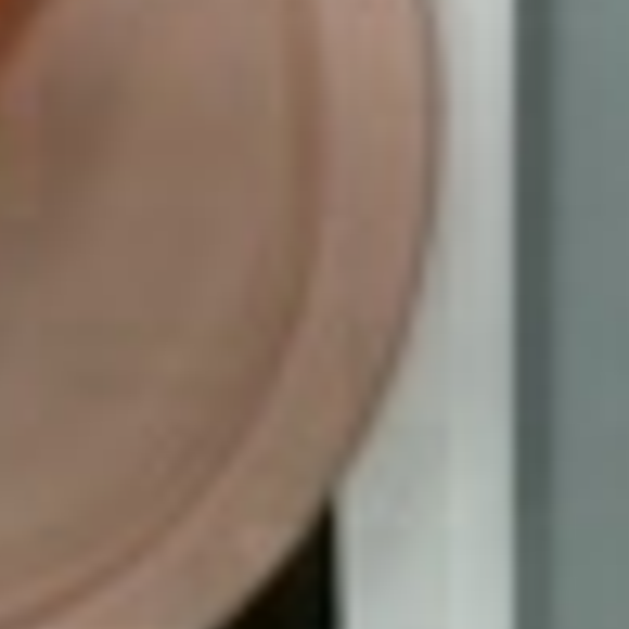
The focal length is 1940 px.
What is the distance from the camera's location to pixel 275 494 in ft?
0.646

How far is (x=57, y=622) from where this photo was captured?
0.658 feet

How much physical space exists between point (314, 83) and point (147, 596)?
2.16 inches

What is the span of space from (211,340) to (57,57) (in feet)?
0.105

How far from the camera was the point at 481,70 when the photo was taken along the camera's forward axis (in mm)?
206

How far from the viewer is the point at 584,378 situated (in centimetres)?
24.8

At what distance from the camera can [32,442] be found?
0.671 ft

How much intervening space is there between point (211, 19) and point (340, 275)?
0.028 meters

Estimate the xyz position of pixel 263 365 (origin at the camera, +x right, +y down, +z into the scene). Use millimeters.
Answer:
(-5, 5, 200)

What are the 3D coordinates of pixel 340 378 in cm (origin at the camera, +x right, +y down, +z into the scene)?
(0.3, 0.6, 19.5)

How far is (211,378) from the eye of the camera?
0.201 m

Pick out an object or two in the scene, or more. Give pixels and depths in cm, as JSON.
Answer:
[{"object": "pink pan", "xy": [160, 314], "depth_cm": 20.2}]

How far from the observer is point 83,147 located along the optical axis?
0.200 metres

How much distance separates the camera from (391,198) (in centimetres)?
19.2
